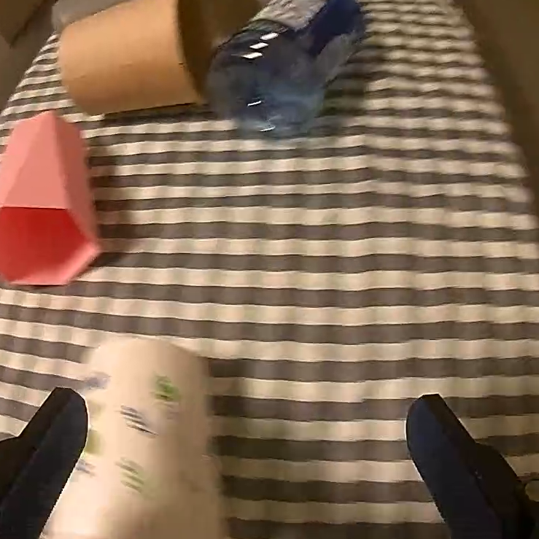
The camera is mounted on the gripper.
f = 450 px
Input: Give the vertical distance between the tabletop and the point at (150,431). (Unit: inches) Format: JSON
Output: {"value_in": 2}
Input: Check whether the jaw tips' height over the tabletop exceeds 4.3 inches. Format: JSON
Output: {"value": false}
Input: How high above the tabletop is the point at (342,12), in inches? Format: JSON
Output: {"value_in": 2}
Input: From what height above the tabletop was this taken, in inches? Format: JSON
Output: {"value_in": 8}
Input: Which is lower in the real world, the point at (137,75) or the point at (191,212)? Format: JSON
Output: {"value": "point at (191,212)"}
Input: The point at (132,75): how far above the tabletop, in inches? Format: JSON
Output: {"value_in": 2}
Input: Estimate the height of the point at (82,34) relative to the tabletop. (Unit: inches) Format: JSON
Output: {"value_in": 3}
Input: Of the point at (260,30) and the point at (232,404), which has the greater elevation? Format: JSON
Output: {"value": "point at (260,30)"}
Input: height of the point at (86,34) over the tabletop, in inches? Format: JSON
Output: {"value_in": 3}
